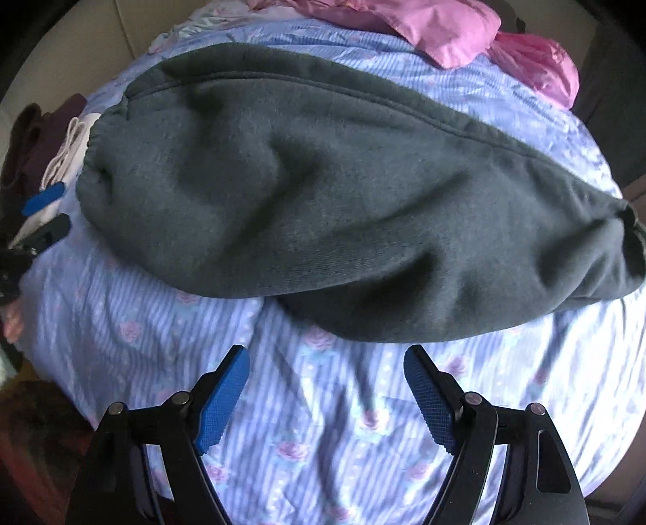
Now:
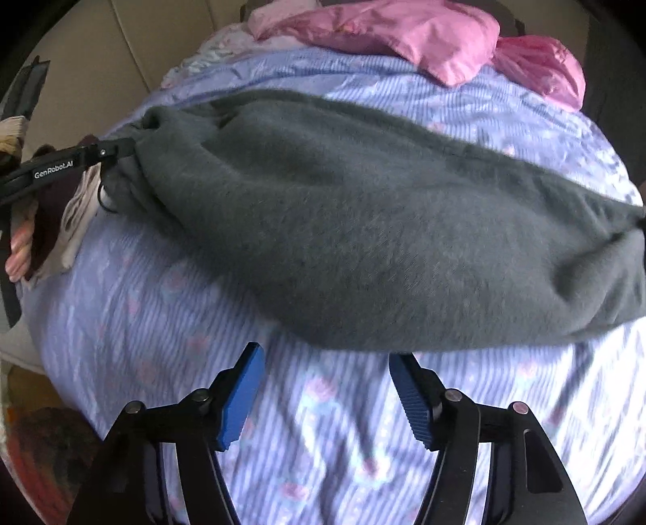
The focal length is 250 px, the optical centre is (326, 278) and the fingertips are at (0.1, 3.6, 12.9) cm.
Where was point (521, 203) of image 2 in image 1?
[513, 185]
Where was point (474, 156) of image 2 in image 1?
[472, 135]
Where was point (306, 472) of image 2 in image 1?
[304, 428]
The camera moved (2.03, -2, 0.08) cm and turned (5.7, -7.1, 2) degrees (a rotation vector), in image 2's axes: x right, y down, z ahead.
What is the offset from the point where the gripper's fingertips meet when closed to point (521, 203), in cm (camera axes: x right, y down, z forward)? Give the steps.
In image 1: (513, 185)
Lens distortion: too large to triangulate
Estimated depth ≈ 15.8 cm
Right of the camera ≈ 16.6 cm
Down from the camera ≈ -6.4 cm
From the fingertips = (right, down, depth) − fingertips = (16.6, -6.4, 15.8) − (0.1, 3.6, 12.9) = (16.5, -10.0, 2.9) cm
Between the fingers? no
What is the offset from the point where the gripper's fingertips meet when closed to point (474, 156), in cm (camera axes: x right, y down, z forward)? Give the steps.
In image 1: (472, 135)
Lens distortion: too large to triangulate
Estimated depth ≈ 18.3 cm
Right of the camera ≈ 13.8 cm
Down from the camera ≈ -11.5 cm
From the fingertips = (right, down, depth) − fingertips = (13.8, -11.5, 18.3) − (0.1, 3.6, 12.9) = (13.7, -15.1, 5.4) cm
Between the fingers? no
